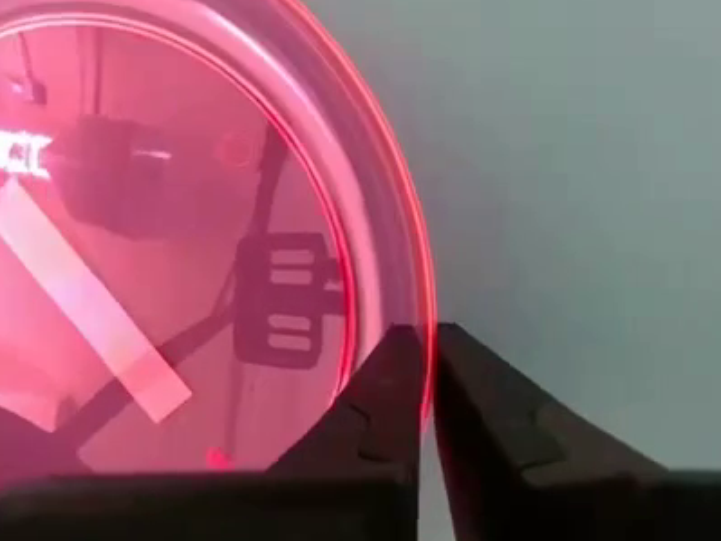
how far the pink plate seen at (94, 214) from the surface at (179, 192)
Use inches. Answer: Somewhere around 0.8 in.
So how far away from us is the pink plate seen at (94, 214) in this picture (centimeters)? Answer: About 13.3 cm from the camera.
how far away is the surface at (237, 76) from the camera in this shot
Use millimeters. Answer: Looks like 122 mm.
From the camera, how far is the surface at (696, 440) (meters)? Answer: It's about 0.114 m away.
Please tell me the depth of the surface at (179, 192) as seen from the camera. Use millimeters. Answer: 130 mm or so.
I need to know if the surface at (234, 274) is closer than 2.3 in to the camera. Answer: no
